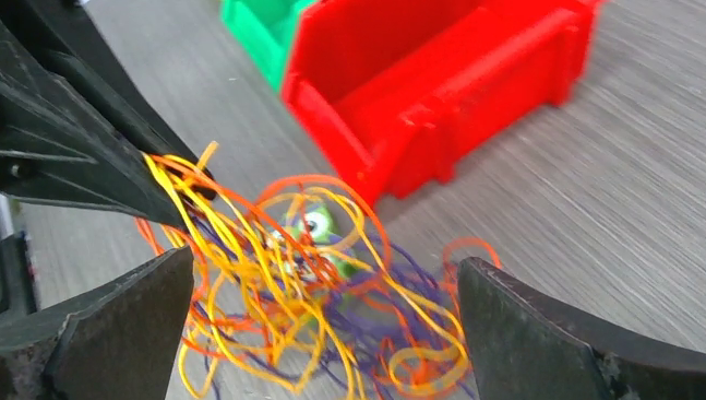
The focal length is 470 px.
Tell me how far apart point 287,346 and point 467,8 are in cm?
27.5

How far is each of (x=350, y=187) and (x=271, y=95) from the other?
142 mm

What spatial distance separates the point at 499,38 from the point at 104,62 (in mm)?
275

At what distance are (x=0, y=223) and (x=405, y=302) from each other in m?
0.359

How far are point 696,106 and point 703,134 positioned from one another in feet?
0.068

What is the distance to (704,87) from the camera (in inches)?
11.40

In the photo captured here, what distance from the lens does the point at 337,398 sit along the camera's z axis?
256 mm

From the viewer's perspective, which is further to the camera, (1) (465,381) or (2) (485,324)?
(1) (465,381)

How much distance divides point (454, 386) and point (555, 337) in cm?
17.4

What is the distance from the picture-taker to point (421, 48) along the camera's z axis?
36.1cm

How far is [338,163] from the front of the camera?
0.292 m

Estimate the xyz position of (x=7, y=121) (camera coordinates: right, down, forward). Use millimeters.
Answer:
(-128, -29, 168)

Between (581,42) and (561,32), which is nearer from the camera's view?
(561,32)

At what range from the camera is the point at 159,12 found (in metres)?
0.491

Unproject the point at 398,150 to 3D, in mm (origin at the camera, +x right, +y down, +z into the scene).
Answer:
(23, -26, 247)

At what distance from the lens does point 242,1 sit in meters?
0.390

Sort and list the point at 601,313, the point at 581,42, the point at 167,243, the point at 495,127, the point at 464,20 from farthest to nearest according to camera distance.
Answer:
1. the point at 464,20
2. the point at 167,243
3. the point at 495,127
4. the point at 581,42
5. the point at 601,313

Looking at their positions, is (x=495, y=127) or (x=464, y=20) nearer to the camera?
(x=495, y=127)

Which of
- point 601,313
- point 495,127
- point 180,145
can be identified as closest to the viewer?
point 180,145

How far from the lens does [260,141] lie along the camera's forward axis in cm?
36.3

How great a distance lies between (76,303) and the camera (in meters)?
0.096

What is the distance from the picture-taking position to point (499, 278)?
0.119 m

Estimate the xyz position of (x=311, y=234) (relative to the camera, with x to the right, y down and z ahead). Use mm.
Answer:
(-26, 21, 289)
